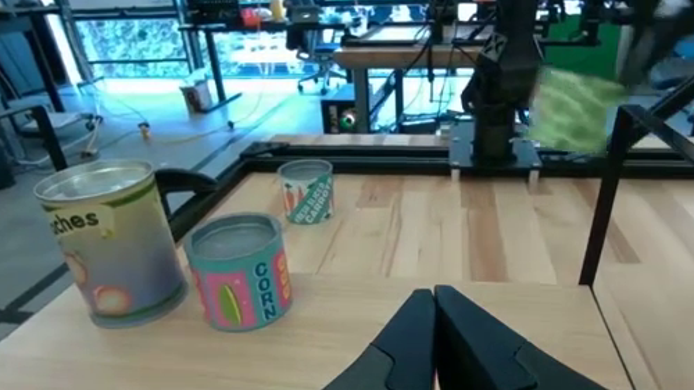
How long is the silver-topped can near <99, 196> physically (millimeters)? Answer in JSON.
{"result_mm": 112}

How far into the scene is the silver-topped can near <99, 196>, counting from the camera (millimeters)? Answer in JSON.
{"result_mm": 265}

